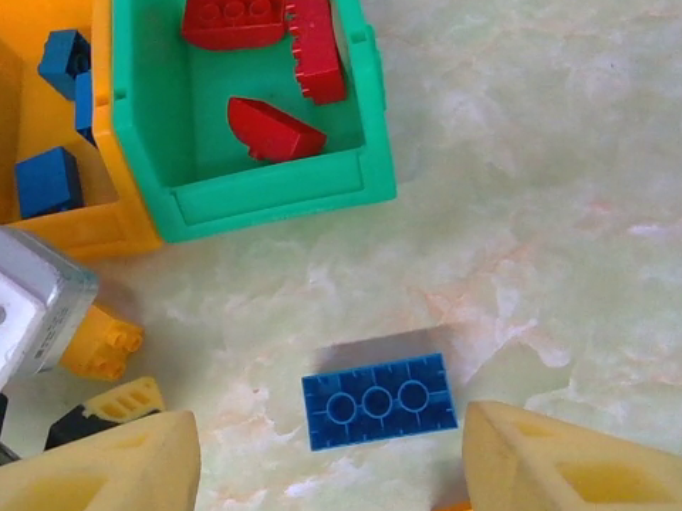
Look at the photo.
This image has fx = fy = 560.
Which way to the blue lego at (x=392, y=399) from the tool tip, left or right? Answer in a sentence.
To line up with the blue lego at (x=392, y=399), the gripper must shift right.
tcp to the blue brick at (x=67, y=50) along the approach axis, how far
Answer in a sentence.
Only counting the approach direction, the blue brick at (x=67, y=50) is forward of the fingertip plane by 10.9 inches.
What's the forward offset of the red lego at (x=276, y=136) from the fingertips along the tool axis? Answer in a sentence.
Moving straight along its axis, the tool tip reaches the level of the red lego at (x=276, y=136) after 8.0 inches.
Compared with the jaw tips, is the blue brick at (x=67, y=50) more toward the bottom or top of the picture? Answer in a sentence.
The blue brick at (x=67, y=50) is closer to the top edge than the jaw tips.
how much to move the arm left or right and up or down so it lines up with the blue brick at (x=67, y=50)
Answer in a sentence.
To line the gripper up with the blue brick at (x=67, y=50), it should move 6.1 inches left and 0.9 inches up.
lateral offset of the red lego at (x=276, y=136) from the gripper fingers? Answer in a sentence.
Lining my fingers up with the red lego at (x=276, y=136) takes a sideways move of 0.9 inches left.
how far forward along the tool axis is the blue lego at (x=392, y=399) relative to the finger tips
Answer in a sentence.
To be level with the blue lego at (x=392, y=399), the gripper must still advance 4.7 inches.
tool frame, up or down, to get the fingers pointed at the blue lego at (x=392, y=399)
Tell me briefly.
Go down.
